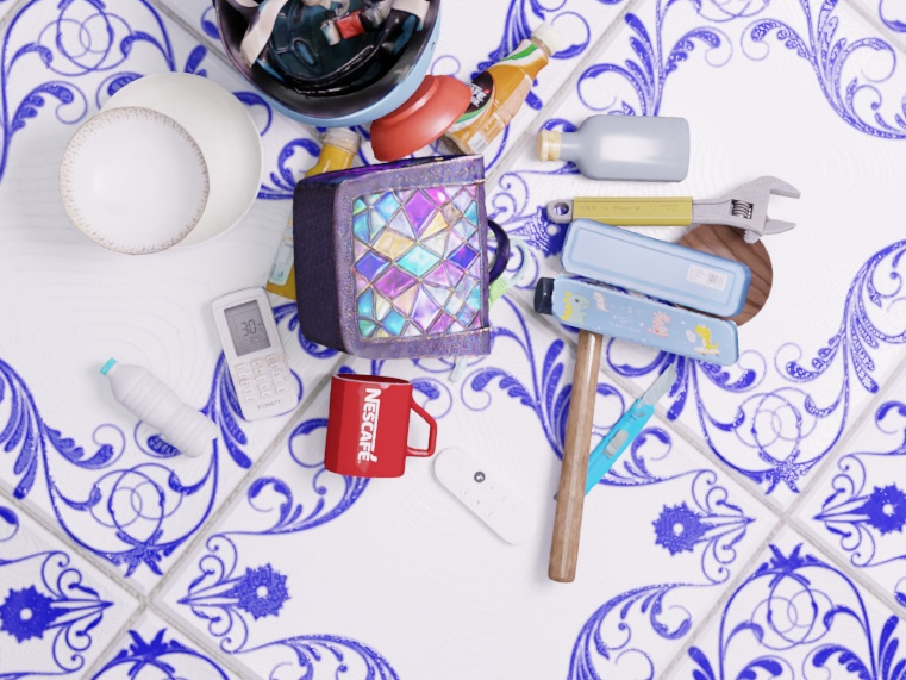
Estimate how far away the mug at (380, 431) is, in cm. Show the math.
Opposite edges: (326, 427), (437, 426)
Physical size across the view ~ 11.6 cm
Size in the image = sqrt((437 - 326)**2 + (427 - 426)**2) = 111 px
Focal length ~ 1090 px
Distance from the camera = focal length * physical size / size in the image = 1090 * 11.6 / 111 = 113.9 cm
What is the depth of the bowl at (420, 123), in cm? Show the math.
Opposite edges: (375, 157), (461, 81)
Physical size across the view ~ 11.8 cm
Size in the image = sqrt((461 - 375)**2 + (157 - 81)**2) = 115 px
Distance from the camera = focal length * physical size / size in the image = 1090 * 11.8 / 115 = 111.8 cm
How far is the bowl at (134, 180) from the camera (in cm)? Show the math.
Opposite edges: (59, 180), (209, 180)
Physical size across the view ~ 15.0 cm
Size in the image = 209 - 59 = 150 px
Distance from the camera = focal length * physical size / size in the image = 1090 * 15.0 / 150 = 109.0 cm
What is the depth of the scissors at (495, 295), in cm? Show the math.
Opposite edges: (519, 242), (456, 384)
Physical size across the view ~ 16.9 cm
Size in the image = sqrt((519 - 456)**2 + (384 - 242)**2) = 155 px
Distance from the camera = focal length * physical size / size in the image = 1090 * 16.9 / 155 = 118.8 cm
